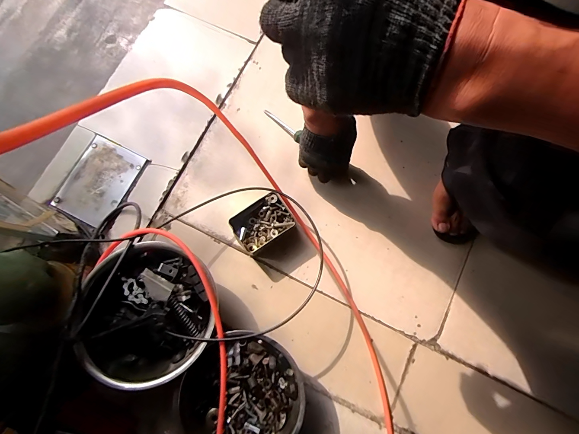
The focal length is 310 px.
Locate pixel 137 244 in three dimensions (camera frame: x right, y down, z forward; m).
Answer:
(-0.263, 0.048, 0.533)

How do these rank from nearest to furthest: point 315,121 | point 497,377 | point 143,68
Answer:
point 315,121, point 497,377, point 143,68

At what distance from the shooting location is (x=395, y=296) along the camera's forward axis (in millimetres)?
596

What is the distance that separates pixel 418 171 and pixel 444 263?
7.64 inches

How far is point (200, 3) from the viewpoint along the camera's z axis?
796 millimetres

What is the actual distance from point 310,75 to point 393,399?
576mm

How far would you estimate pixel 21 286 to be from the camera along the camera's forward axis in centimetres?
43.0

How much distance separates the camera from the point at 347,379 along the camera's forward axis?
0.566 meters

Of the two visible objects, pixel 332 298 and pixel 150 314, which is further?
pixel 332 298

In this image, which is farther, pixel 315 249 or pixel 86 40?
pixel 86 40

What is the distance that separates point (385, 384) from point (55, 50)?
1.036 meters

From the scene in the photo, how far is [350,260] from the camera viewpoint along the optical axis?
61.3 cm

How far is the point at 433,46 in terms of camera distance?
181 millimetres

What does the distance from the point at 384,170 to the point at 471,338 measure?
36.4 centimetres

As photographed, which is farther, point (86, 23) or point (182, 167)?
point (86, 23)

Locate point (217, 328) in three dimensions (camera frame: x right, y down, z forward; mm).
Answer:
(-117, 181, 498)

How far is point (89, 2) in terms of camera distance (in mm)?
772

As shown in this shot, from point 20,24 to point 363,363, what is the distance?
1.257 metres

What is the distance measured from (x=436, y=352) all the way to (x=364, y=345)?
135 millimetres

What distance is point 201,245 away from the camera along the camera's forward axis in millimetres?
621

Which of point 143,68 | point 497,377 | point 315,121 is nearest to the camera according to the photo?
point 315,121

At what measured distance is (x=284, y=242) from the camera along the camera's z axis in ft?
2.030

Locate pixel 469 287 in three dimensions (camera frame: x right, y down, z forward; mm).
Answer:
(348, 137, 595)
